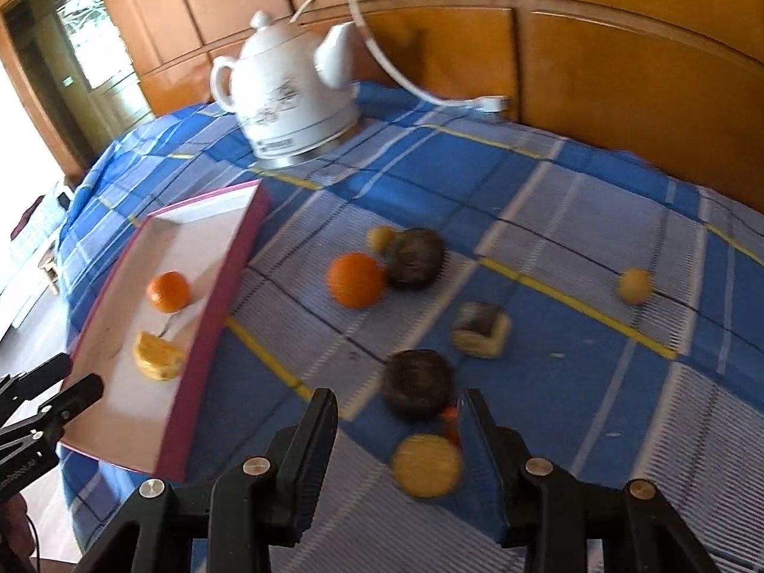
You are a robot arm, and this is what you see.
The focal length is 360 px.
**Quick one: is the dark round fruit seen at (419,377) under 2 centimetres wide? Return JSON.**
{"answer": false}

**Between the white electric kettle seen at (292,99) and the yellow fruit seen at (158,358), how far is it (centimetres)? Return JSON.**
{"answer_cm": 29.6}

**the depth at the yellow fruit seen at (158,358) (centimetres)? Return JSON.**
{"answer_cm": 23.0}

